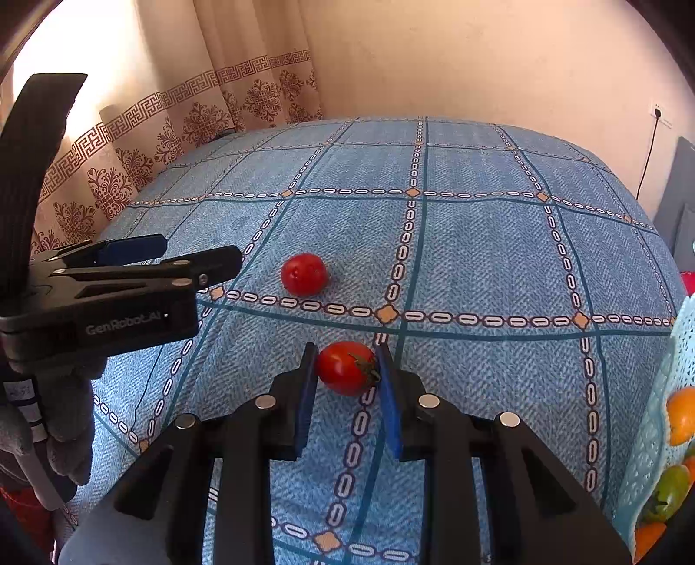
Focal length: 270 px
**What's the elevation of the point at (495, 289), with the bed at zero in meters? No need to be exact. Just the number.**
0.00

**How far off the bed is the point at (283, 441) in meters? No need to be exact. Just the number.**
0.06

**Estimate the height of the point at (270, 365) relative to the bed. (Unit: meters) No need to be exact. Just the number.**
0.00

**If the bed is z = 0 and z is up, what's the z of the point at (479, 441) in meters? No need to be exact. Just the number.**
0.05

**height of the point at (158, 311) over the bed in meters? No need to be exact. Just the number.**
0.08

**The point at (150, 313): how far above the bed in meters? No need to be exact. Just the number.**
0.08

